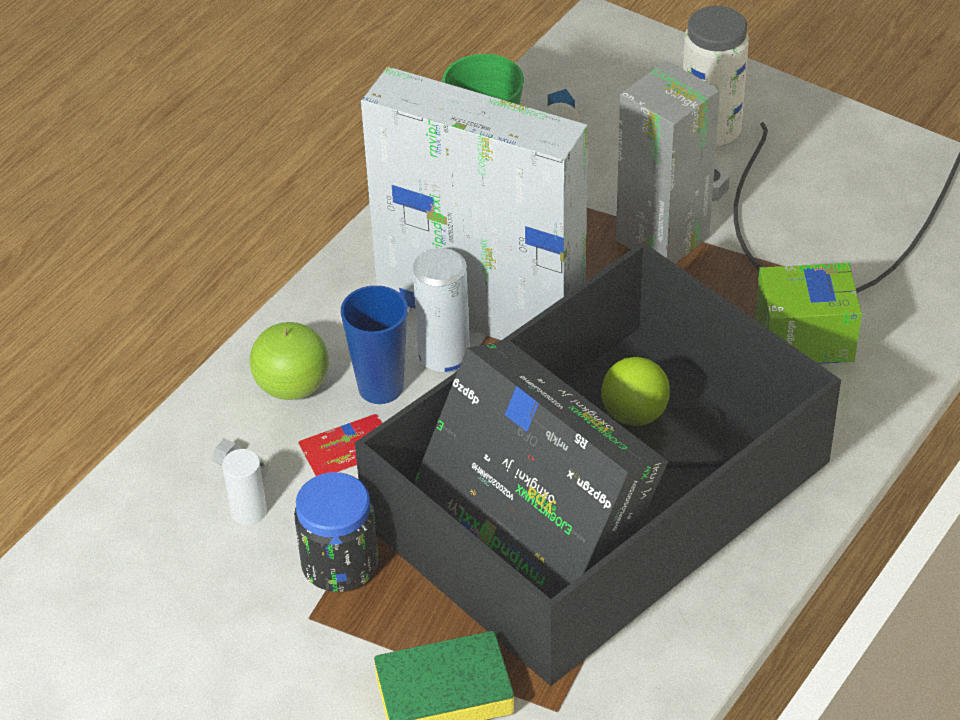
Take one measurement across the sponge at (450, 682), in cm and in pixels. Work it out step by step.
Actual span ≈ 11.4 cm
Opposite edges: (381, 697), (506, 671)
Span in the image = √((506 − 381)² + (697 − 671)²) = 128 px
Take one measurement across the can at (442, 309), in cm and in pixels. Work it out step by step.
Actual span ≈ 5.1 cm
Opposite edges: (416, 311), (467, 309)
Span in the image = √((467 − 416)² + (311 − 309)²) = 51 px
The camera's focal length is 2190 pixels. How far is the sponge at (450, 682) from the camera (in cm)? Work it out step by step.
Depth = focal length × actual span ÷ span in the image = 2190 × 11.4 ÷ 128 = 195.0 cm
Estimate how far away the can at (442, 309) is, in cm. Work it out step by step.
Depth = focal length × actual span ÷ span in the image = 2190 × 5.1 ÷ 51 = 219.0 cm
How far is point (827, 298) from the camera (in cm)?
219.4
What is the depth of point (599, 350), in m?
2.23
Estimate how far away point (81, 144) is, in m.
3.50
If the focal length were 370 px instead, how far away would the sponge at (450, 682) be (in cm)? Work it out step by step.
Depth = focal length × actual span ÷ span in the image = 370 × 11.4 ÷ 128 = 33.0 cm
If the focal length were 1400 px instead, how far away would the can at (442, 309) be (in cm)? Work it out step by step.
Depth = focal length × actual span ÷ span in the image = 1400 × 5.1 ÷ 51 = 140.0 cm
